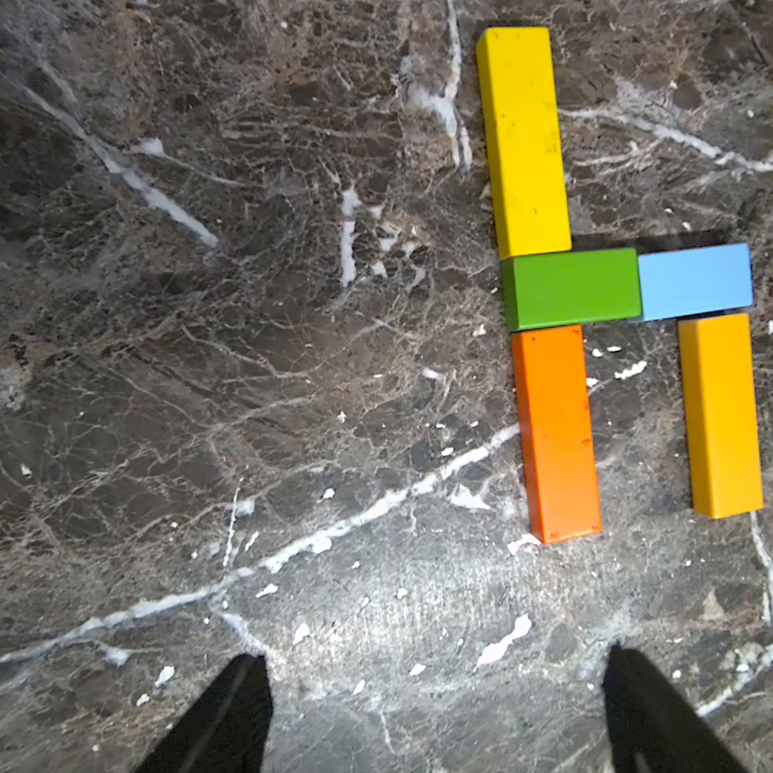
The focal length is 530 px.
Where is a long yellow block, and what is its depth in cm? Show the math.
Location: (713, 340)
Edges: (712, 317), (730, 515)
Apparent size = sqrt((730 - 712)^2 + (515 - 317)^2) = 199 px
Actual size ≈ 9.0 cm
Distance = focal length * actual size / apparent size = 530 * 9.0 / 199 = 24.0 cm
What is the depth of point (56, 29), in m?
0.201
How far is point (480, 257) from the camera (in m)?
0.241
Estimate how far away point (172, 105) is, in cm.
21.1
